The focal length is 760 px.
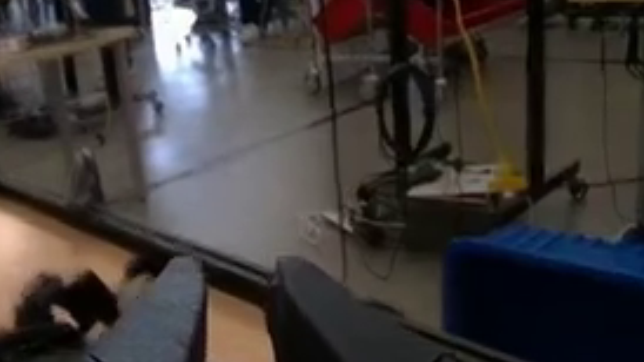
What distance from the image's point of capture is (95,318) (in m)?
0.441

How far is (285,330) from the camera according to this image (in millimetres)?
96

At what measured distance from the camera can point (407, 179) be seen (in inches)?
119.61

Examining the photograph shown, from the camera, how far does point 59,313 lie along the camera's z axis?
42.9cm

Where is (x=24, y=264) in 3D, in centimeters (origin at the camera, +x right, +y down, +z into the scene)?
(-23.7, 6.8, 58.0)

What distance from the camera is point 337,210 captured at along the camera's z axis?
10.410ft

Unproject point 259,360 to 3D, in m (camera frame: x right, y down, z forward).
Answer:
(-0.037, 0.102, 0.436)

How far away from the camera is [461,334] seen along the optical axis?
1533 mm

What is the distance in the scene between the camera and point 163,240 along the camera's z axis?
1.836 feet

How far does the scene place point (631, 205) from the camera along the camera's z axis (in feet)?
10.003

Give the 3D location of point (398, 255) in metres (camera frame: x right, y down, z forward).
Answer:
(0.251, 0.261, 2.821)

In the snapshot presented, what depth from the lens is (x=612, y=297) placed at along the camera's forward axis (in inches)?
53.28

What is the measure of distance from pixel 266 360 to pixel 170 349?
1.221 ft
